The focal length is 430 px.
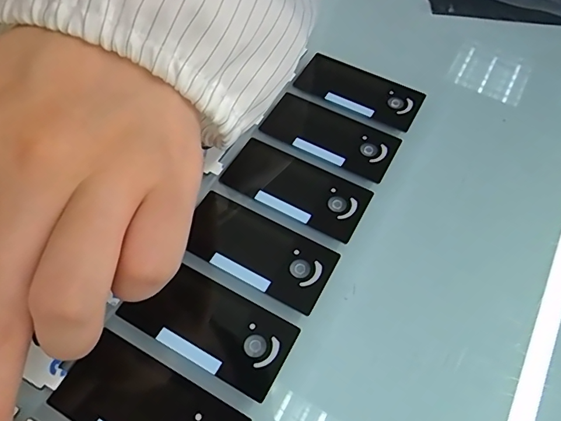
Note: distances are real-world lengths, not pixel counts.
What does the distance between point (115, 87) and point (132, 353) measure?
0.087 m

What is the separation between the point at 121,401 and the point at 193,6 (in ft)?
0.422

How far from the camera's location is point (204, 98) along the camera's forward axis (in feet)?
0.491

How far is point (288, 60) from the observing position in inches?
6.58

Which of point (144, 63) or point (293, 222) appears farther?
point (293, 222)

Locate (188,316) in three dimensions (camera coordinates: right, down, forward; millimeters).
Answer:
(-32, 37, 152)

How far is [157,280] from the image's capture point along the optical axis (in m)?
0.122

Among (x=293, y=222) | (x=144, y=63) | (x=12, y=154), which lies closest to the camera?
(x=12, y=154)

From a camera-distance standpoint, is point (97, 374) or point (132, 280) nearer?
point (132, 280)

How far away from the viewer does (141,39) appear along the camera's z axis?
0.448 feet

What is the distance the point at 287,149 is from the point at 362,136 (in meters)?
0.035

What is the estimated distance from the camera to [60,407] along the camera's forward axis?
0.137 m

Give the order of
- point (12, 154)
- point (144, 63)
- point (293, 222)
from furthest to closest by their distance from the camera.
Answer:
point (293, 222), point (144, 63), point (12, 154)

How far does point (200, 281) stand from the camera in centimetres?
15.9

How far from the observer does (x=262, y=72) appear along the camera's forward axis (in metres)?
0.162

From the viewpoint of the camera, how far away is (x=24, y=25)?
0.443 ft

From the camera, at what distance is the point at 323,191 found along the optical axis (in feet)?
0.594

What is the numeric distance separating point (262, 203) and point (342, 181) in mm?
35

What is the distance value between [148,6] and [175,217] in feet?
0.220

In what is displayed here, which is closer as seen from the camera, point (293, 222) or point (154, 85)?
point (154, 85)

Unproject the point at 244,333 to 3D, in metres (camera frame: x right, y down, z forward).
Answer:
(-0.013, 0.042, 0.150)

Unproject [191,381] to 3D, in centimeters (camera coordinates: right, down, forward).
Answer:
(-2.9, 5.6, 14.2)

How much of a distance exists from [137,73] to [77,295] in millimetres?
73
